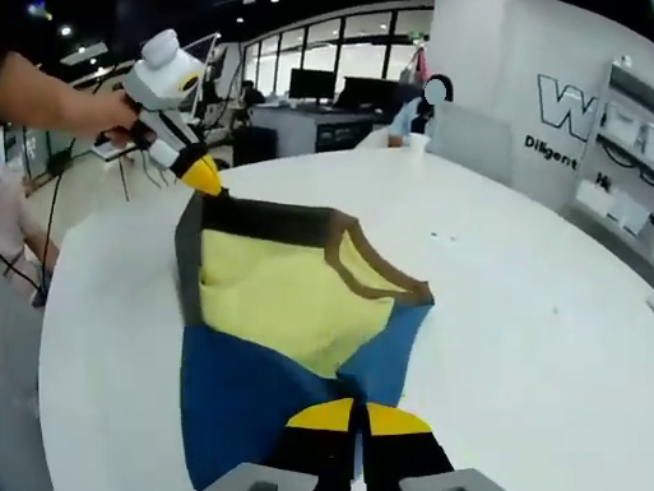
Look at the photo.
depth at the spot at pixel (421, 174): 699 millimetres
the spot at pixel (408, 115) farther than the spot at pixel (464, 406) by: 1652 millimetres
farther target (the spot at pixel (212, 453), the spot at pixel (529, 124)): The spot at pixel (529, 124)
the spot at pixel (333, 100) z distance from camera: 2895 millimetres
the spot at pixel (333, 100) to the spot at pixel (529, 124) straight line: 2143 millimetres
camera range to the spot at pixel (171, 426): 147 millimetres
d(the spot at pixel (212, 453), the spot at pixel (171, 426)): 54 millimetres
